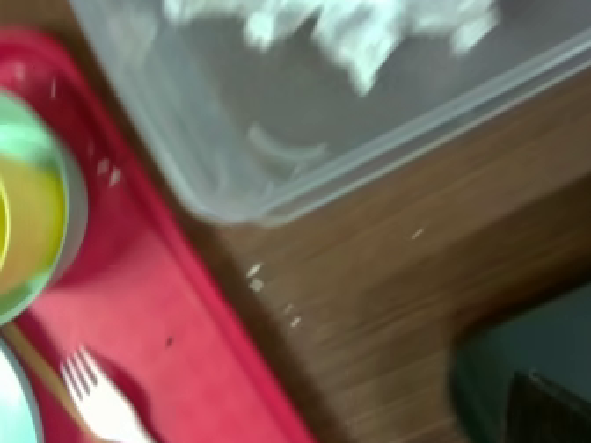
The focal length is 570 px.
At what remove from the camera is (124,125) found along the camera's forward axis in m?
0.294

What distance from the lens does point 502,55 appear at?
0.272 m

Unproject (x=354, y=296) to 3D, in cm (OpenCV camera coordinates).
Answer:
(2.7, 3.6, 28.6)

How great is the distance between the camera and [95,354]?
29.9cm

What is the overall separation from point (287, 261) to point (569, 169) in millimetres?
136

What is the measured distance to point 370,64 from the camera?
26.4 centimetres

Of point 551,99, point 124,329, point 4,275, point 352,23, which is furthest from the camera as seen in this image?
point 124,329

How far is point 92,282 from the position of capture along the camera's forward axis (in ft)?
0.977

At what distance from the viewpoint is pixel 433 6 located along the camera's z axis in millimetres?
240

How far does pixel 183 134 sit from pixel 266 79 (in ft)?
0.310

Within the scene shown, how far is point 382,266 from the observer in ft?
0.931

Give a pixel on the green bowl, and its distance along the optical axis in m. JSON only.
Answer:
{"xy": [29, 141], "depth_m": 0.255}

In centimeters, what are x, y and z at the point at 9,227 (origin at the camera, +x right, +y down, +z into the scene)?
(-11.3, 0.3, 21.4)

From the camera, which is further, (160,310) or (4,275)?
(160,310)

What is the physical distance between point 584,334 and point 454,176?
8.9cm

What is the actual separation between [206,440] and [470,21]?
0.761 ft

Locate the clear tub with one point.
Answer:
(250, 171)

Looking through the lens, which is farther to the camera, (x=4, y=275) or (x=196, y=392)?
(x=196, y=392)

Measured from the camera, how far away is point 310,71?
0.280m
